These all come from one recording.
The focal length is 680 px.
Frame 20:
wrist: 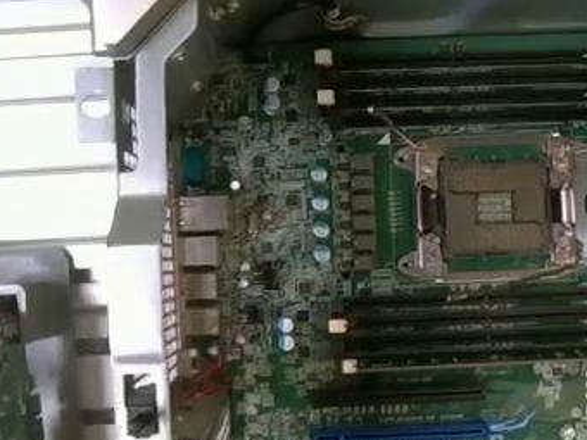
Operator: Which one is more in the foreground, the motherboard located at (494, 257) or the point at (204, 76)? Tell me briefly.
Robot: the point at (204, 76)
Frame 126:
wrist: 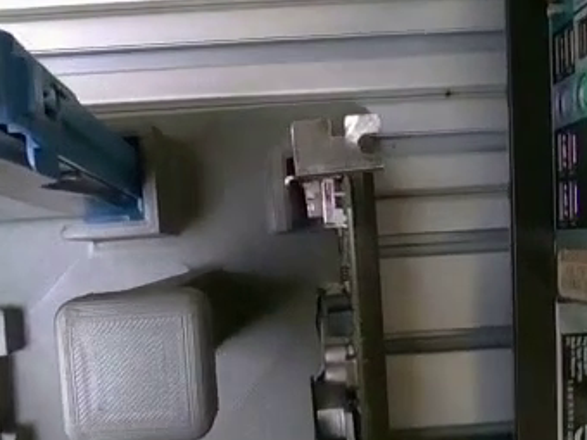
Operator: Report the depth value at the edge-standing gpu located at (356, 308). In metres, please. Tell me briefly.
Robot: Somewhere near 0.187 meters.
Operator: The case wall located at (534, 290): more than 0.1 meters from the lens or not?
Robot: Yes.
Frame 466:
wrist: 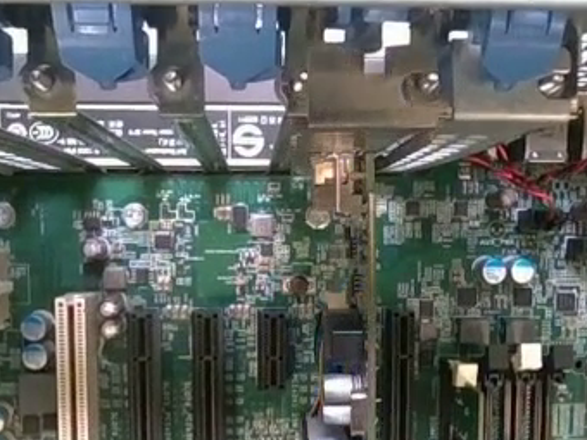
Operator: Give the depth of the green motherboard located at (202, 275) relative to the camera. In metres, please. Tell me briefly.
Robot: It's about 0.218 meters away.
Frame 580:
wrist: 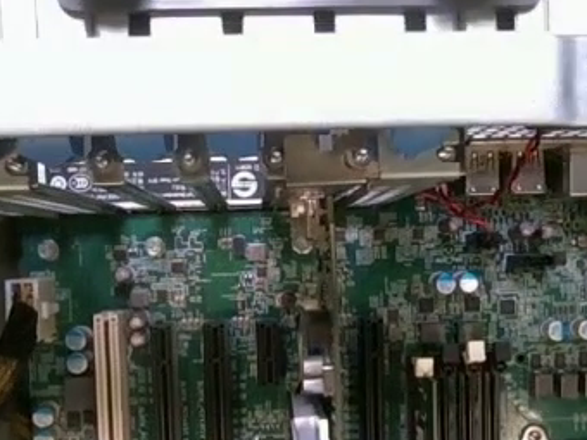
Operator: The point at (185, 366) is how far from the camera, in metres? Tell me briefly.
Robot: 0.266 meters or so.
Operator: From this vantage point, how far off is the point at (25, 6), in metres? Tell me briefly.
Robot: Approximately 0.289 meters.
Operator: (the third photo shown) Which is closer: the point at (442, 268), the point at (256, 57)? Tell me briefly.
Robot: That's the point at (256, 57).
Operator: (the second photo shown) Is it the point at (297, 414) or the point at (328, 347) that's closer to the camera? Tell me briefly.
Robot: The closer one is the point at (328, 347).
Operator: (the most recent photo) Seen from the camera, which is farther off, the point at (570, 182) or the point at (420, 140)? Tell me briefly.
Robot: The point at (570, 182) is more distant.
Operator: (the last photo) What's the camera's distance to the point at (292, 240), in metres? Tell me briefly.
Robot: I'd estimate 0.272 meters.
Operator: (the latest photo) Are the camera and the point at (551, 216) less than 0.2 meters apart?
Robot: No.
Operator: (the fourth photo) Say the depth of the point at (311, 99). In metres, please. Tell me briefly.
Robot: Depth: 0.122 meters.
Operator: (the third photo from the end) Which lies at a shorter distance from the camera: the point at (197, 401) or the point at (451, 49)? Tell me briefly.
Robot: It's the point at (197, 401).
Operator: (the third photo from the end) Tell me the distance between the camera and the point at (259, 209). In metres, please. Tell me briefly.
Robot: The camera is 0.267 meters from the point at (259, 209).
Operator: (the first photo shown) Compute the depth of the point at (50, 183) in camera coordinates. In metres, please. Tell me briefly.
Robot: Looks like 0.380 meters.
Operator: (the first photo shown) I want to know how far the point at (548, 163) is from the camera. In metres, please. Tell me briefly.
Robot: It's 0.357 meters away.
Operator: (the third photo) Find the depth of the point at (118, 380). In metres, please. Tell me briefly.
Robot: The point at (118, 380) sits about 0.214 meters away.
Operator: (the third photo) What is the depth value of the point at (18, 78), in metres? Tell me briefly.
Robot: About 0.109 meters from the camera.
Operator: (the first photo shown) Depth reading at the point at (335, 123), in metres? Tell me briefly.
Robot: The depth is 0.358 meters.
